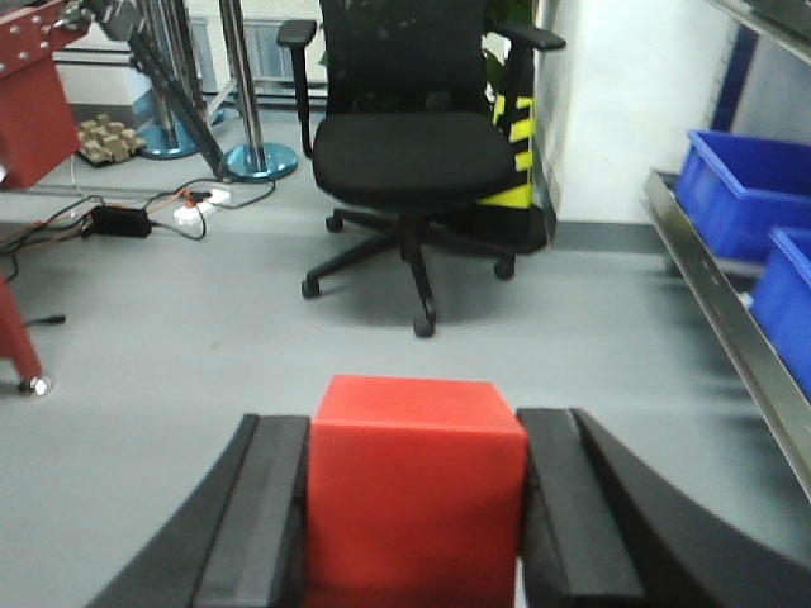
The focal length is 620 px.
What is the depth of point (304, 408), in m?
1.423
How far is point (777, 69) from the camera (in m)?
1.665
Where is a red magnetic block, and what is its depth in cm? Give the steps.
Pixel: (415, 487)
Edges: (309, 491), (521, 497)
Apparent size = √((521 − 309)² + (497 − 491)²) = 212 px
True size ≈ 3.2 cm
Distance from the camera = focal length × true size / apparent size = 620 × 3.2 / 212 = 9.4 cm
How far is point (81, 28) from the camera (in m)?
1.495
